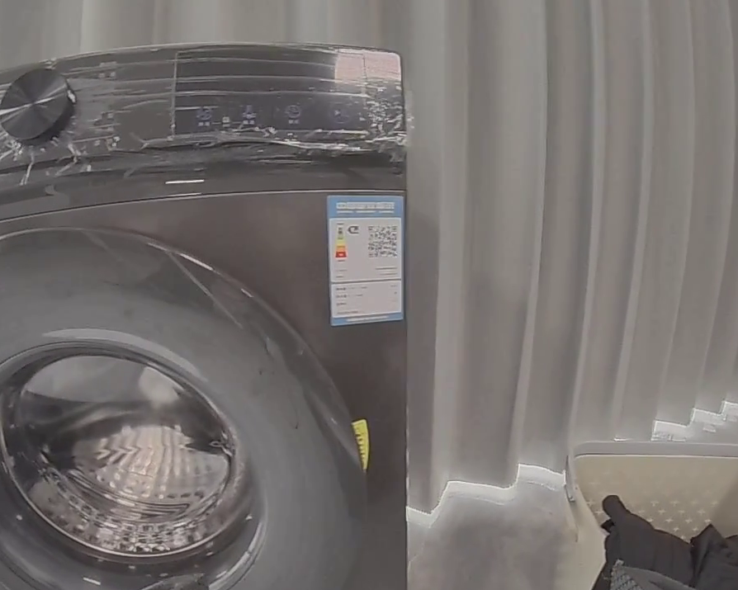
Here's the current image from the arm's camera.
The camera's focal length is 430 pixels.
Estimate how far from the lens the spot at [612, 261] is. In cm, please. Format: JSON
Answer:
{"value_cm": 104.4}
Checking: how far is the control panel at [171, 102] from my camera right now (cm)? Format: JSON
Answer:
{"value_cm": 30.7}
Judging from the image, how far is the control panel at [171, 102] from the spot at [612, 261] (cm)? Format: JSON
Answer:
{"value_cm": 108.3}
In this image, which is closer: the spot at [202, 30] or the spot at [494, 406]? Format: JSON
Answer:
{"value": "spot at [202, 30]"}
